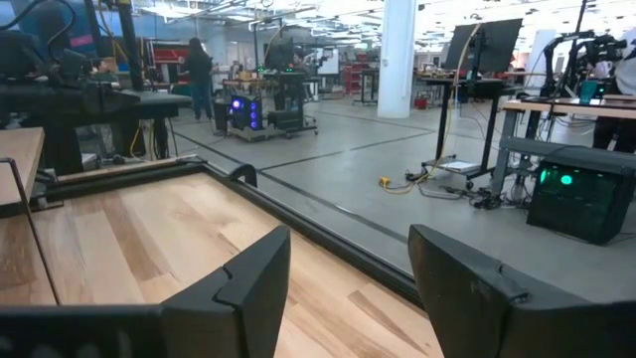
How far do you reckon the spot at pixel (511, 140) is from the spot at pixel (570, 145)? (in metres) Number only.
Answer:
0.4
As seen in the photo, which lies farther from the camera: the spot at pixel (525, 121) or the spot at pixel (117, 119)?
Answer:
spot at pixel (525, 121)
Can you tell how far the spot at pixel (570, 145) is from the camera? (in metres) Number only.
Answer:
2.3
